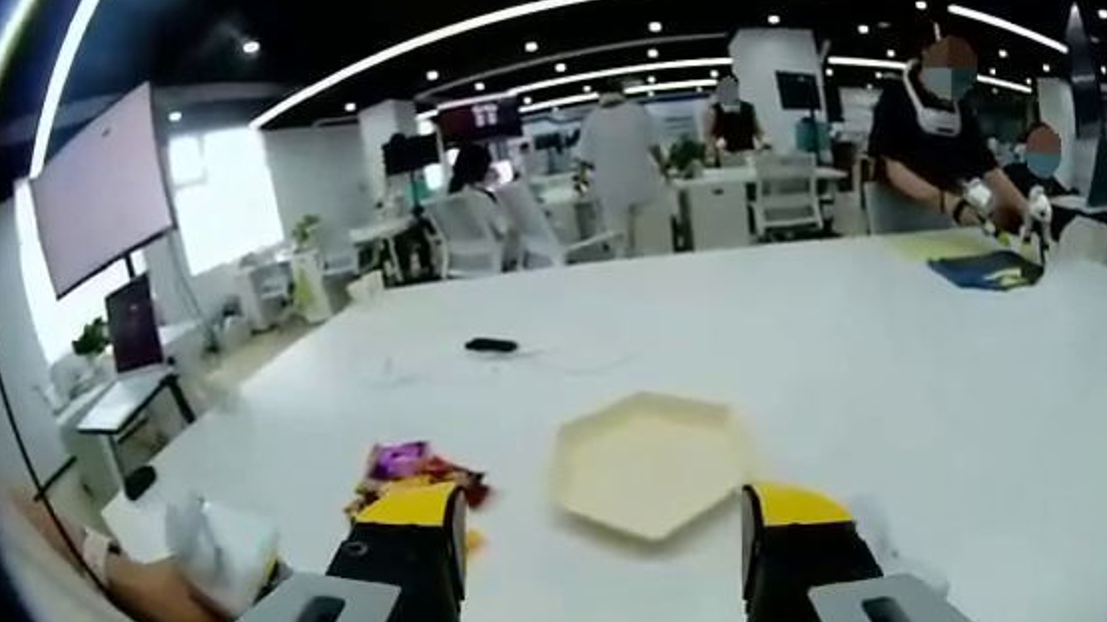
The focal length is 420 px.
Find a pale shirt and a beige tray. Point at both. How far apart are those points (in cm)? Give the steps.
Pale shirt: at (617, 138), depth ≈ 230.3 cm
Beige tray: at (643, 465), depth ≈ 42.5 cm
Difference across the image ≈ 106.9 cm
Depth difference = 230.3 − 42.5 = 187.8 cm
Total distance = √(difference across the image² + depth difference²) = √(106.9² + 187.8²) = 216.1 cm
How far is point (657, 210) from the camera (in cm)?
258.8
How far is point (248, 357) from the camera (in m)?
2.987
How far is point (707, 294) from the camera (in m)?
0.866
